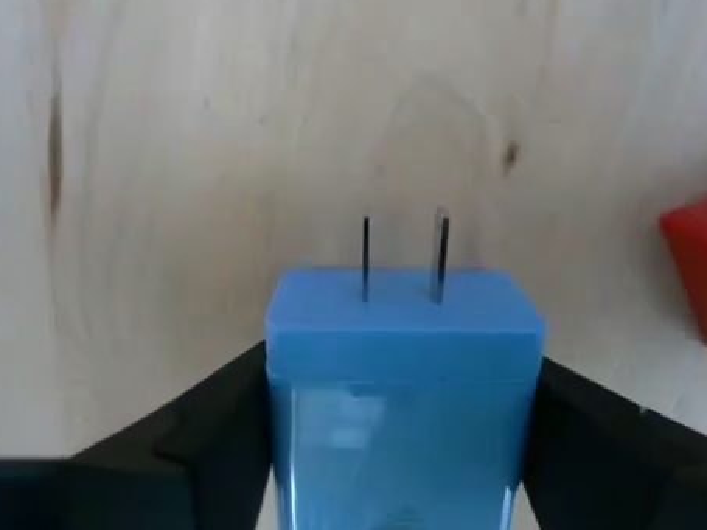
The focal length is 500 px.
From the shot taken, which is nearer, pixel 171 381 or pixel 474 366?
pixel 474 366

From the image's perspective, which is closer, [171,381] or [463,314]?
[463,314]

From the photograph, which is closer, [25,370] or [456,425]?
[456,425]

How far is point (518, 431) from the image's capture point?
8.3 centimetres

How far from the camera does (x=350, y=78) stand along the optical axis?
0.091 metres

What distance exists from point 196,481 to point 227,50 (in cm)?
7.1

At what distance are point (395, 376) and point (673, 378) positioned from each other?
2.81 inches

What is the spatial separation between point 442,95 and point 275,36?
31mm

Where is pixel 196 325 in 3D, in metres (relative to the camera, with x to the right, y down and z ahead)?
(-0.033, 0.013, 0.106)

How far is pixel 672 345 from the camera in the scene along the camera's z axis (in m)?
0.108

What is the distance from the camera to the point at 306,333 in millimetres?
78

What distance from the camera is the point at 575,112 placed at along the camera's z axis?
9.3cm

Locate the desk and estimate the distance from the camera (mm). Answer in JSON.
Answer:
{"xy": [151, 176], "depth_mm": 96}

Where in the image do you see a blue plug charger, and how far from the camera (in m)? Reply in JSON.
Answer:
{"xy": [403, 378], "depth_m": 0.080}

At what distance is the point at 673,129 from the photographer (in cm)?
9.4

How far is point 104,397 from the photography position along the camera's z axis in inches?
4.39

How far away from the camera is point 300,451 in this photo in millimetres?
83

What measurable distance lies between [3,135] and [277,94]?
0.053 meters

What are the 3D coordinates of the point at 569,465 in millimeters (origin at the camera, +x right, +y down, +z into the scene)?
(33, 31, 77)
